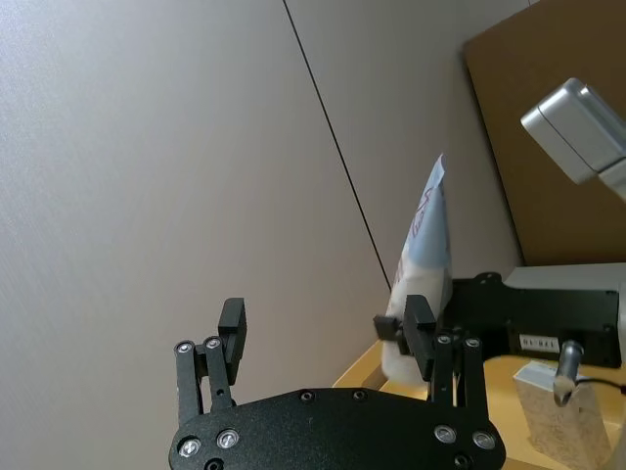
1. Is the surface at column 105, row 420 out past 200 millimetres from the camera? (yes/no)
Yes
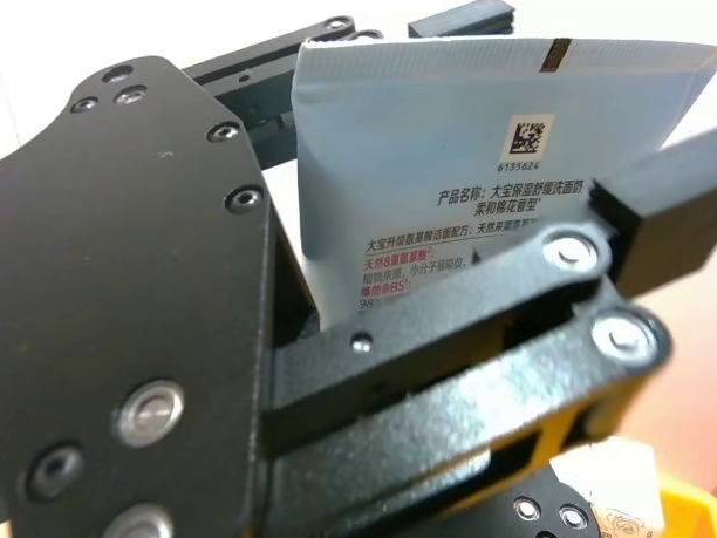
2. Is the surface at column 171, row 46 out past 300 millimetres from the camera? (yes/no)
Yes
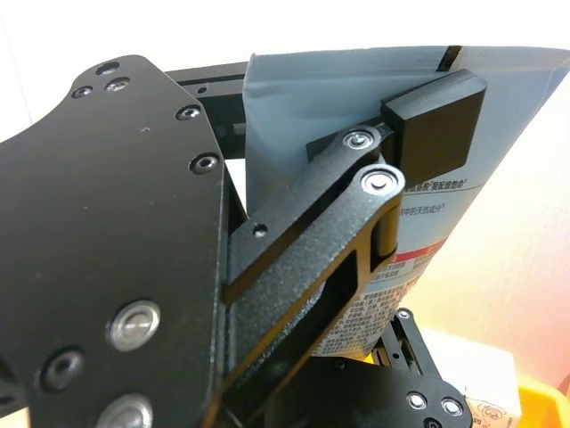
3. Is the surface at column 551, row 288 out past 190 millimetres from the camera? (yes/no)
Yes
